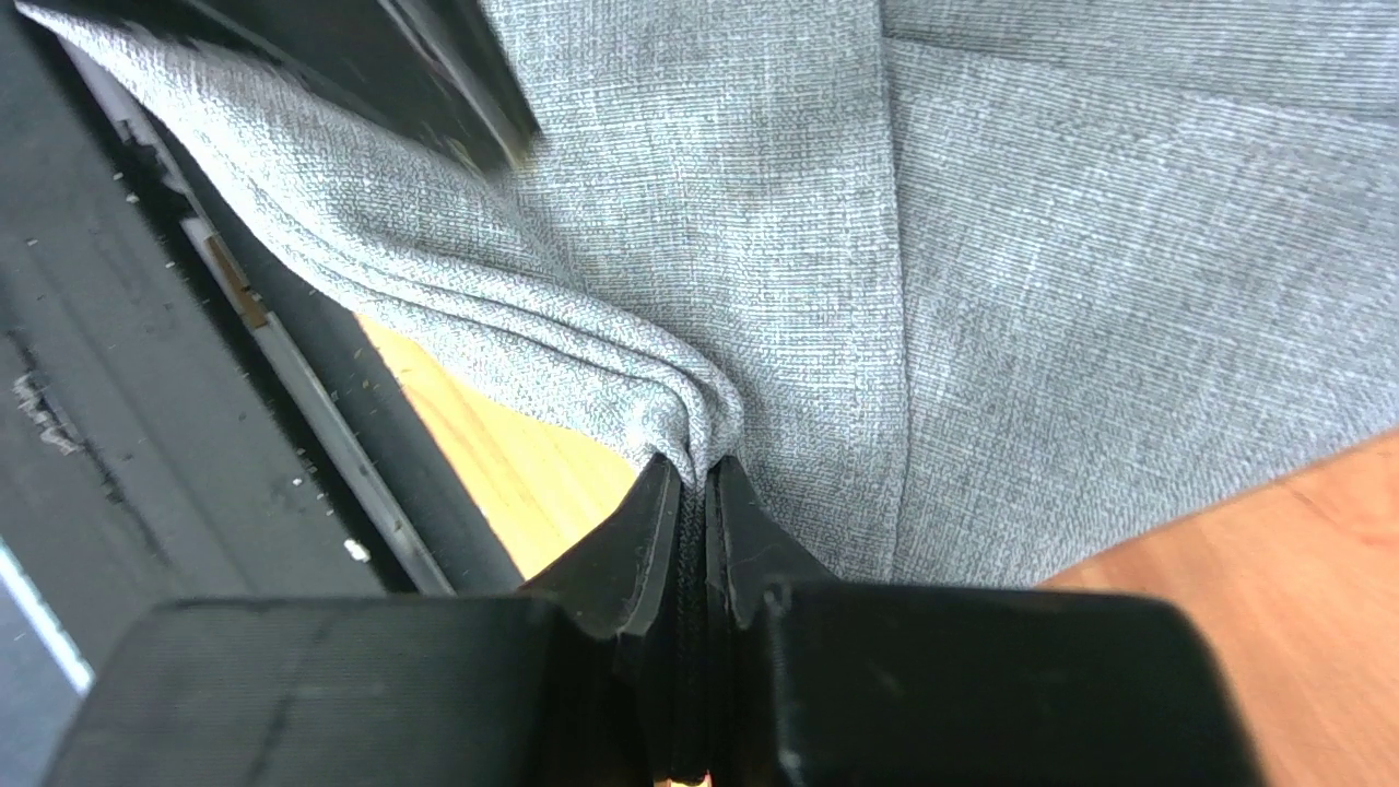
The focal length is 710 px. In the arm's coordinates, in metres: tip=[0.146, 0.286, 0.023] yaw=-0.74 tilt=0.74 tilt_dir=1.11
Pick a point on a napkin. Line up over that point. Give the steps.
Napkin: at (1018, 280)
Going straight down, the gripper lands at: (700, 459)
Error right in the picture: about 0.064 m
Error up in the picture: about 0.040 m
Picture right, in the arm's axes = (cos(yaw), sin(yaw)) = (cos(-0.74), sin(-0.74)) = (0.738, -0.674)
Picture up, in the arm's axes = (-sin(yaw), cos(yaw)) = (0.674, 0.738)
Move = error right * picture right + error up * picture up = 0.064 * (0.738, -0.674) + 0.040 * (0.674, 0.738) = (0.074, -0.014) m
Goal = tip + move = (0.146, 0.286) + (0.074, -0.014) = (0.220, 0.272) m
Length of the move = sqrt(0.074^2 + (-0.014)^2) = 0.075 m
Lined up before moving (within 0.02 m)? 0.075 >= 0.02, so no
